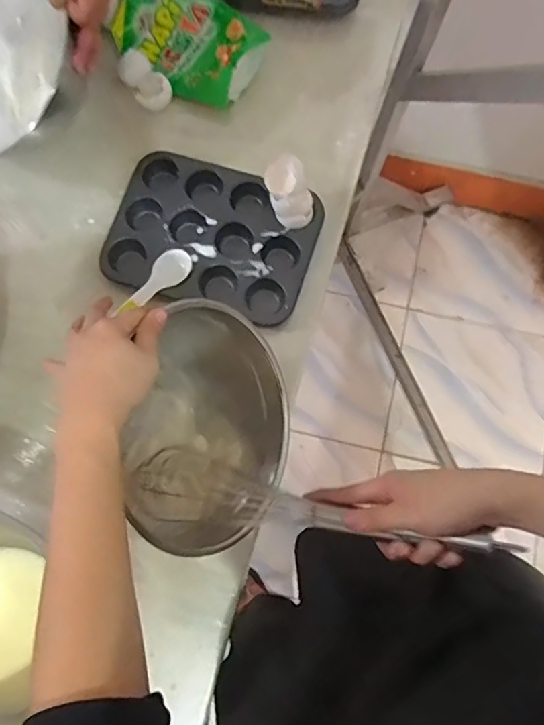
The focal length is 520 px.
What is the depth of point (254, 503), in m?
0.43
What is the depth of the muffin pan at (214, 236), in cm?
66.1
